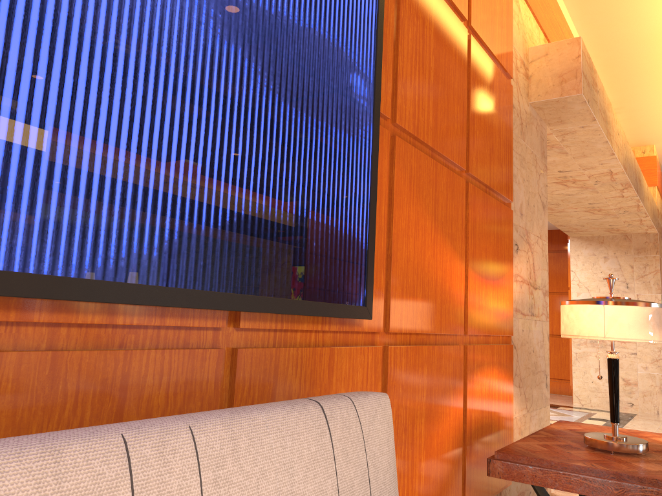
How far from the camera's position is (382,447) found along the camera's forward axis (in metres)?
1.43

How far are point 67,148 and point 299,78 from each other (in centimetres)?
76

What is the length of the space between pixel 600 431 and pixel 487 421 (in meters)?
0.71

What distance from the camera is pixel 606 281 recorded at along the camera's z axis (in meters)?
9.22

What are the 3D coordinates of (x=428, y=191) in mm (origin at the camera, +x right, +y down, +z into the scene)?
(414, -143, 2440)

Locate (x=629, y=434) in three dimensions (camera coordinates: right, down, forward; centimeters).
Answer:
(159, 112, 304)

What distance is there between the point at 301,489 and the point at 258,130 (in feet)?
2.75

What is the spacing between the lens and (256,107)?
1448 millimetres

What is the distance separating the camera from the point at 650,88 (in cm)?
711

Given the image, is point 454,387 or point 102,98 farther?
point 454,387

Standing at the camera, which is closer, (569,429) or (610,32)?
(569,429)

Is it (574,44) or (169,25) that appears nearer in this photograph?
(169,25)

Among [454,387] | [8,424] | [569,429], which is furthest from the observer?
[569,429]

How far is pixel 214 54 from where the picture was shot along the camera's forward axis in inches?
52.5

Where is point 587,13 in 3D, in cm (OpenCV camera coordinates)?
(247, -205, 553)

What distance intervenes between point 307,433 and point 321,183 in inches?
28.8

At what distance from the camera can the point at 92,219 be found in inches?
41.3

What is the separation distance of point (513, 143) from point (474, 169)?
0.93 meters

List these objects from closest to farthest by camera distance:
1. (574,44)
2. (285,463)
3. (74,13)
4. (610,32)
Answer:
(74,13), (285,463), (574,44), (610,32)

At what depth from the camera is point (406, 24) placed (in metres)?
2.34

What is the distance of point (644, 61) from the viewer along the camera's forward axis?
6437mm

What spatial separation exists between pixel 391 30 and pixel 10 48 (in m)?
1.56

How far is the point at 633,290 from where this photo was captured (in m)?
8.99
